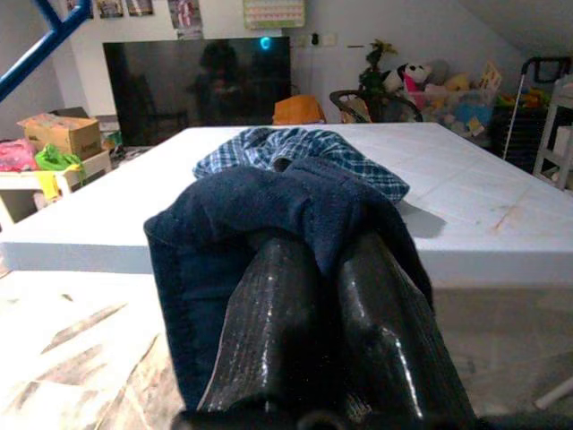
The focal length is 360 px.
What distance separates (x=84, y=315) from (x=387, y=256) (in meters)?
1.553

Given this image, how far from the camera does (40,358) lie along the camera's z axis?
1183mm

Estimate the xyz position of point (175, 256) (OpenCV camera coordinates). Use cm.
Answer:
(-3.4, 1.4, 11.1)

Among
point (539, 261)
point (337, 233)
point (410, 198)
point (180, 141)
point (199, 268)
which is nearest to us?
point (337, 233)

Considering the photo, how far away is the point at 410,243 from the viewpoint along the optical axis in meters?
0.086

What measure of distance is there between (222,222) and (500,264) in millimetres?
400

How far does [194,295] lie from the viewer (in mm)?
115

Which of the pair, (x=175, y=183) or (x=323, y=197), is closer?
(x=323, y=197)

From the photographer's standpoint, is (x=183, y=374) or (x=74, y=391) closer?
(x=183, y=374)

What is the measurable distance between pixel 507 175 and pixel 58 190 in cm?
192.8

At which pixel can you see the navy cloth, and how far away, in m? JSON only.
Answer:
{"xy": [269, 210], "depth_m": 0.085}

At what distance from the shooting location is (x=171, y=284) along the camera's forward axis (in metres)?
0.116

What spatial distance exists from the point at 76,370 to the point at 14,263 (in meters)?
0.929

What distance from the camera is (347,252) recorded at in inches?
2.87

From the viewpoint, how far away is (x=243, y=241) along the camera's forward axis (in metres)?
0.098

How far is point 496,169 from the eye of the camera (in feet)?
2.252

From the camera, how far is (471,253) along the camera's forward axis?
0.399 metres

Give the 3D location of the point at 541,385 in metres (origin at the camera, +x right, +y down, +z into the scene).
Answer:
(0.715, 0.493, 1.029)
